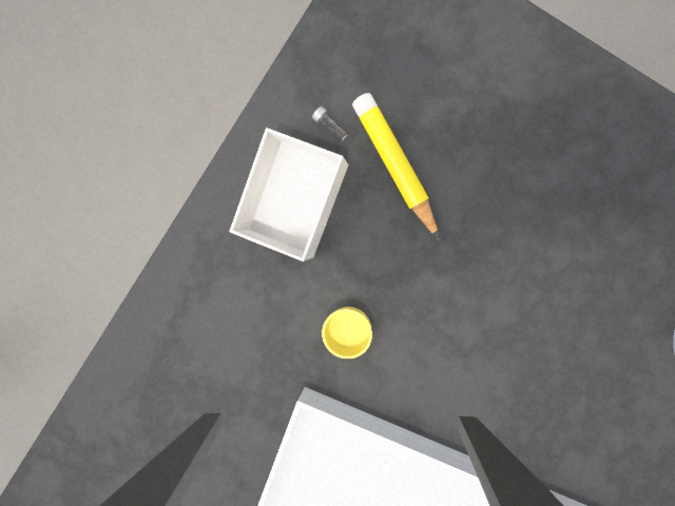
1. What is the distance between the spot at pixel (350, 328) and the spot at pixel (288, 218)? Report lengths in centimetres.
approx. 10.0 centimetres
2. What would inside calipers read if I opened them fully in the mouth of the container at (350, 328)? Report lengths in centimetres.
approx. 3.4 centimetres
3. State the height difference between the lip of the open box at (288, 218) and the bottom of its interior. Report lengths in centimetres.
approx. 3.8 centimetres
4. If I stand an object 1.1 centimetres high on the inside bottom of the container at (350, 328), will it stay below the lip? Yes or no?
yes
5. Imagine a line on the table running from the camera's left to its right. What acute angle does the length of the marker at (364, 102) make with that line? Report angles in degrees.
approx. 61°
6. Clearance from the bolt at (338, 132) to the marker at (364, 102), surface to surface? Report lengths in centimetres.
approx. 1.3 centimetres
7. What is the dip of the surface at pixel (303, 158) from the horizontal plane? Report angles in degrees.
approx. 0°
